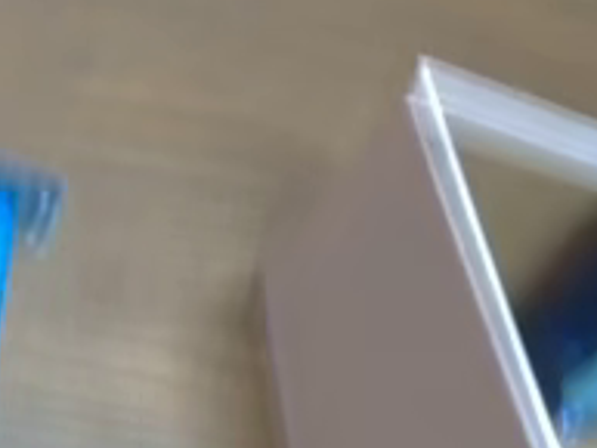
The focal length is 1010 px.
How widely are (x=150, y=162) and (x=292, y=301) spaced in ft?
0.273

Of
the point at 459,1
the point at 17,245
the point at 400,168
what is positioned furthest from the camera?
the point at 459,1

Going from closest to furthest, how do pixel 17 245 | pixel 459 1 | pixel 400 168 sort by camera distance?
pixel 400 168, pixel 17 245, pixel 459 1

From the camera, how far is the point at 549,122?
0.337 meters

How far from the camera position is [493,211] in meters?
0.361

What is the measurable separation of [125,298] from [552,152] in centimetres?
14.7

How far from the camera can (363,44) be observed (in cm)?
52.3

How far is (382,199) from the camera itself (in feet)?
0.982

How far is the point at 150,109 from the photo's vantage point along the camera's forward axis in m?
0.401

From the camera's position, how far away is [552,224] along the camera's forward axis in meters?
0.373

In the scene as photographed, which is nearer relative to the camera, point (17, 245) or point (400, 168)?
point (400, 168)

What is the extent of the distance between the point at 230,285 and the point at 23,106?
3.76 inches

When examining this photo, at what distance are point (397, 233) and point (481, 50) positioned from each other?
13.10 inches

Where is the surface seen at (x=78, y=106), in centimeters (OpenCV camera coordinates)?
(-7.8, -4.3, 38.2)

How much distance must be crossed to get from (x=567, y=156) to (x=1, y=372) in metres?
0.188

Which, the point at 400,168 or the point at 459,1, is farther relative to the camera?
the point at 459,1

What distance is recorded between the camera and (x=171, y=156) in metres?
0.388

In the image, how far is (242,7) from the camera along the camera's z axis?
0.487 meters

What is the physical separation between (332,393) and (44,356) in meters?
0.082

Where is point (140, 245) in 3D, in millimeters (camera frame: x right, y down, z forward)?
(-51, 7, 349)

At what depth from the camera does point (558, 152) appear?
33.5 centimetres

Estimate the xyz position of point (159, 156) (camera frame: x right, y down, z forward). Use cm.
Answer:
(-5.0, -2.6, 38.4)
